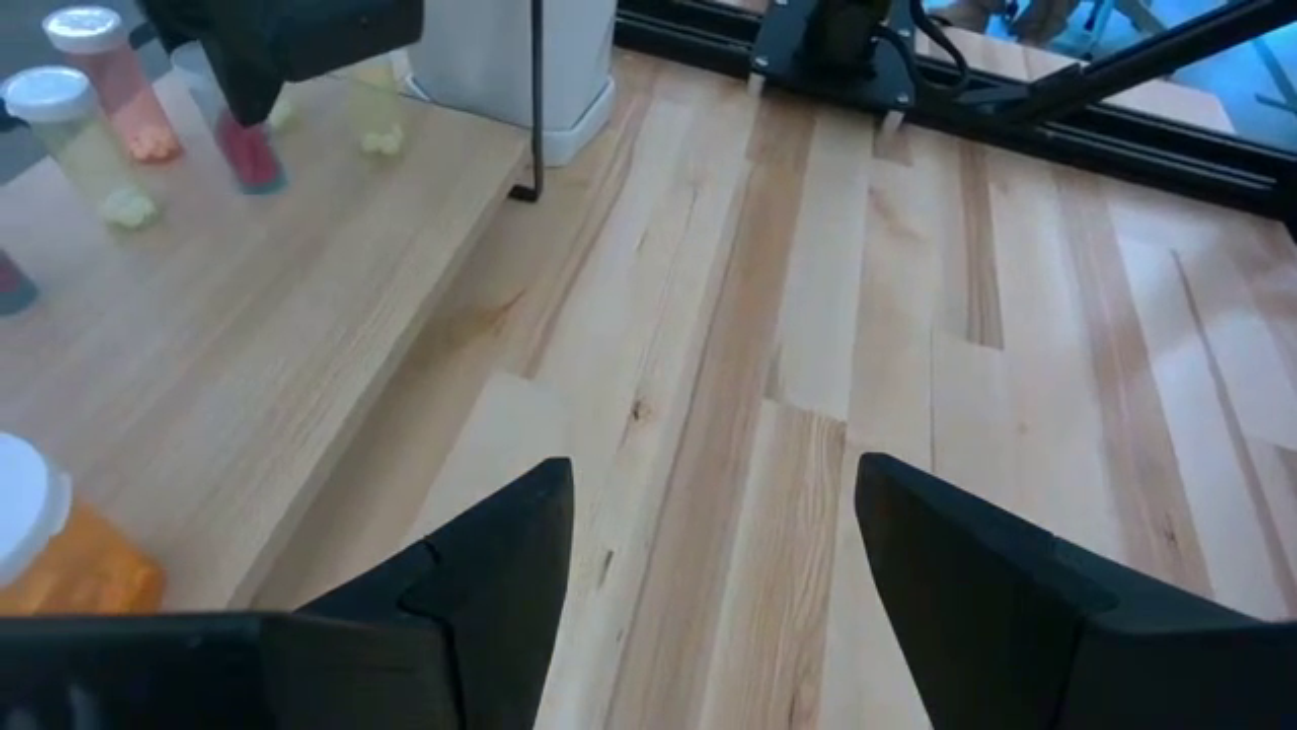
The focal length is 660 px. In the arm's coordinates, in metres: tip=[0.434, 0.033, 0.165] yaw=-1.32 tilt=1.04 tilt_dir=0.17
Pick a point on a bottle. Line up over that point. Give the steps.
Bottle: at (88, 33)
Going straight down, the gripper lands at: (617, 714)
Error right in the image ≈ -0.233 m
Error up in the image ≈ 0.215 m
Image right, in the arm's axes = (cos(yaw), sin(yaw)) = (cos(-1.32), sin(-1.32)) = (0.248, -0.969)
Image up, in the arm's axes = (-sin(yaw), cos(yaw)) = (0.969, 0.248)
Move = error right × image right + error up × image up = -0.233 × (0.248, -0.969) + 0.215 × (0.969, 0.248) = (0.151, 0.279) m
New position = tip + move = (0.434, 0.033) + (0.151, 0.279) = (0.585, 0.312) m
Length of the move = √(0.151² + 0.279²) = 0.317 m
Lined up before moving (within 0.02 m)? 0.317 ≥ 0.02, so no
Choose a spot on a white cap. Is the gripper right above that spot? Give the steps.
White cap: at (33, 485)
Going straight down, the gripper lands at: (617, 714)
Error right in the image ≈ -0.150 m
Error up in the image ≈ 0.021 m
Image right, in the arm's axes = (cos(yaw), sin(yaw)) = (cos(-1.32), sin(-1.32)) = (0.248, -0.969)
Image up, in the arm's axes = (-sin(yaw), cos(yaw)) = (0.969, 0.248)
Move = error right × image right + error up × image up = -0.150 × (0.248, -0.969) + 0.021 × (0.969, 0.248) = (-0.017, 0.151) m
New position = tip + move = (0.434, 0.033) + (-0.017, 0.151) = (0.417, 0.184) m
Length of the move = √((-0.017)² + 0.151²) = 0.152 m
Lined up (within 0.02 m)? 0.152 ≥ 0.02, so no
